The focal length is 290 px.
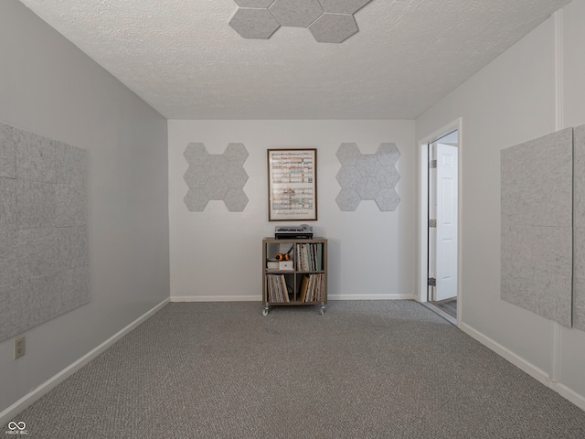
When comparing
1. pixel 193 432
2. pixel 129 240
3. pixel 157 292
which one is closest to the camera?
pixel 193 432

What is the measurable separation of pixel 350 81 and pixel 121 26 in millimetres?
1784

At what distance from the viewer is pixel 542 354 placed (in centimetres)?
184

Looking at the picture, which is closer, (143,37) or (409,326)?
(143,37)

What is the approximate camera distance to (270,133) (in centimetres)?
366

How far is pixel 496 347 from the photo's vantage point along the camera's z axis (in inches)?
88.0

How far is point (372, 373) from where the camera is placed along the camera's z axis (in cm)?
198

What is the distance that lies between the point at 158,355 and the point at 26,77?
6.60ft

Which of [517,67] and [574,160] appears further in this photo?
[517,67]

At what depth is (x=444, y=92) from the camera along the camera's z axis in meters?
2.88

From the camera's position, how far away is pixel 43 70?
1.78 m

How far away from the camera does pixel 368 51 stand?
214 centimetres

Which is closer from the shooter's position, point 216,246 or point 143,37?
point 143,37

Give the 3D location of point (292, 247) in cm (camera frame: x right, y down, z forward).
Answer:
(1, 32, 338)

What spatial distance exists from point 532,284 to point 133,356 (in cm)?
286

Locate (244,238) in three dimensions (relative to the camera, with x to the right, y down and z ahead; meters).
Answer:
(-0.60, 0.24, 3.68)

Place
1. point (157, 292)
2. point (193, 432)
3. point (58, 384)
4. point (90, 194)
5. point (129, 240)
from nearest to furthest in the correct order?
point (193, 432)
point (58, 384)
point (90, 194)
point (129, 240)
point (157, 292)

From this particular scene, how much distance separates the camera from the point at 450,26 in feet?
6.07

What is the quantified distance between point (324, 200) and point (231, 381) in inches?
92.5

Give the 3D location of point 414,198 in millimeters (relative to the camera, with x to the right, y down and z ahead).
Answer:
(1540, -271, 3686)

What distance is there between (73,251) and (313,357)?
1872 mm

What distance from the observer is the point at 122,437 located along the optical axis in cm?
141

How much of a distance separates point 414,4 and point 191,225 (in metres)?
3.09
